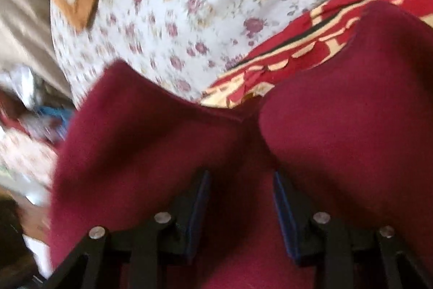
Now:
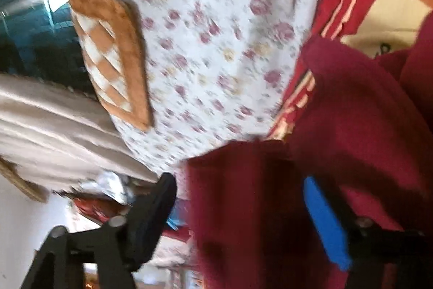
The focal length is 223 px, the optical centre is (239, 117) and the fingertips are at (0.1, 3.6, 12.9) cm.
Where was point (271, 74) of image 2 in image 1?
[253, 22]
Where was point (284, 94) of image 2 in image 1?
[254, 49]
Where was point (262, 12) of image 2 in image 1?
out of view
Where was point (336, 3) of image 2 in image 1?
out of view
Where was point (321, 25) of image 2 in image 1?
[347, 2]
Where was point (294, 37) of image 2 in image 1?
out of view
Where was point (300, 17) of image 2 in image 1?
out of view
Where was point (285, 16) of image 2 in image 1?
out of view
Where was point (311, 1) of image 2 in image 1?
out of view
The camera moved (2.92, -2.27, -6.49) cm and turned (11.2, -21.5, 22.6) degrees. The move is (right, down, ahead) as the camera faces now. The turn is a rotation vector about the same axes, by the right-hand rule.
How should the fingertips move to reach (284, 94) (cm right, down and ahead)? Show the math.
Same point in image 1: (254, 49)
Lens distortion: small
With the camera's turn undone = (254, 49) rotated by (-11.2, 21.5, -22.6) degrees = (319, 73)
Shift in x = 319 - 284 = 35 px
Pixels from centre = 319 - 239 = 80 px
Depth = (focal length × move right - pixels from centre × move ahead) / shift = (223 × 2.92 - 80 × (-6.49)) / 35 = (651.16 - (-519.2)) / 35 = 1170.36 / 35 = 33.4 cm
Right of the camera ≈ 6.9 cm
Down from the camera ≈ -3.6 cm
From the fingertips = (right, down, depth) - fingertips = (6.9, -3.6, 33.4) - (0.1, 3.6, 12.9) = (6.8, -7.2, 20.5) cm
Would closing now pinch that exact spot? no
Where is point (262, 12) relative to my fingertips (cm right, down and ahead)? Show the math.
Same point in image 1: out of view, so can't triangulate
Depth ≈ 25.1 cm
Right of the camera ≈ 2.9 cm
Down from the camera ≈ -12.9 cm
From the fingertips = (right, down, depth) - fingertips = (2.9, -12.9, 25.1) - (0.1, 3.6, 12.9) = (2.8, -16.5, 12.2) cm
Would closing now pinch that exact spot? no
